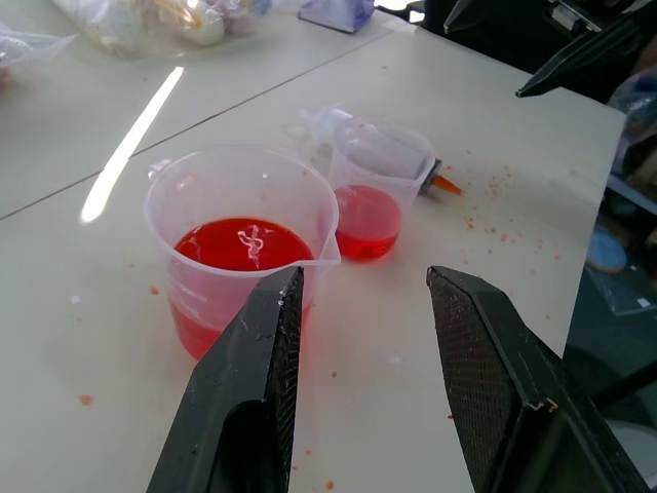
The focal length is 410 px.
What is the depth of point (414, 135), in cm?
31.5
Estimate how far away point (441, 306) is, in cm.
9.6
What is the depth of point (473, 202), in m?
0.402
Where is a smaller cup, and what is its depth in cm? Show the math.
Location: (382, 161)
Opposite edges: (331, 170), (409, 207)
Size in pixels = sqrt((409 - 331)^2 + (207 - 170)^2) = 86 px
Actual size ≈ 6.6 cm
Distance from the camera = focal length * actual size / size in pixels = 410 * 6.6 / 86 = 31.5 cm
